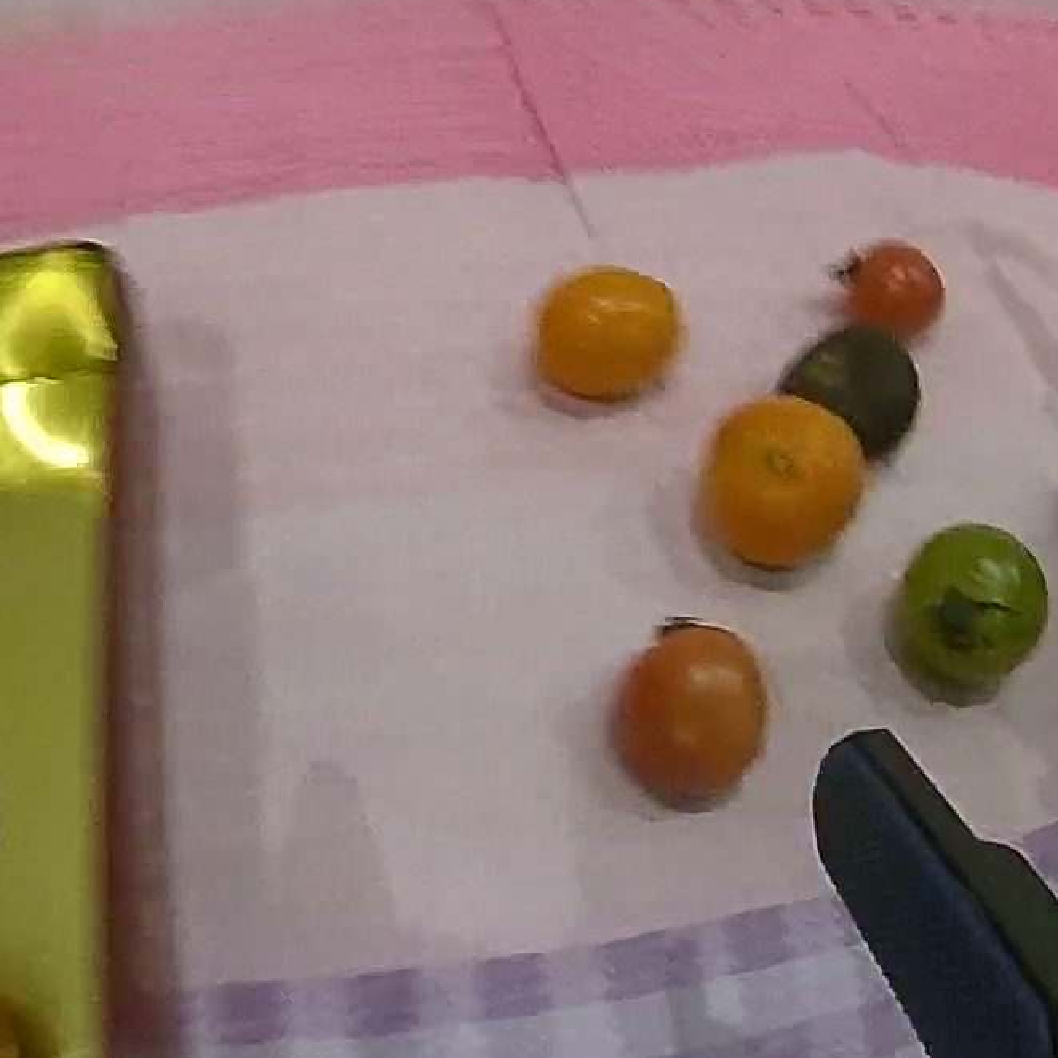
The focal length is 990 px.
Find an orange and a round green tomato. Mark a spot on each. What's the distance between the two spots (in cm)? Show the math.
Orange: at (787, 467), depth ≈ 21.2 cm
Round green tomato: at (972, 596), depth ≈ 18.9 cm
Difference across the image ≈ 4.8 cm
Depth difference = 21.2 - 18.9 = 2.3 cm
Total distance = sqrt(difference across the image^2 + depth difference^2) = sqrt(4.8^2 + 2.3^2) = 5.3 cm
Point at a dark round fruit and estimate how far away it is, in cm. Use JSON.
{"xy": [857, 373], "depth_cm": 23.7}
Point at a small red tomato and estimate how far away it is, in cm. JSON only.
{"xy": [892, 286], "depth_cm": 26.6}
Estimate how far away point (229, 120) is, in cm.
36.6
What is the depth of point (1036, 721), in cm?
19.8
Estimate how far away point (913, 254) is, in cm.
26.8
